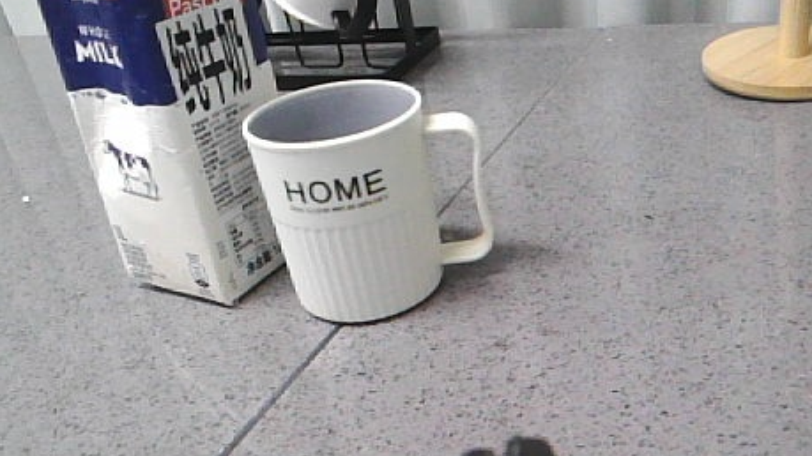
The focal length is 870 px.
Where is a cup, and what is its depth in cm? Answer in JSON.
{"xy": [338, 158], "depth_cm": 37.5}
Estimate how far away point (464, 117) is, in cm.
40.8
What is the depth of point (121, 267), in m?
0.506
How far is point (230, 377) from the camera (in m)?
0.401
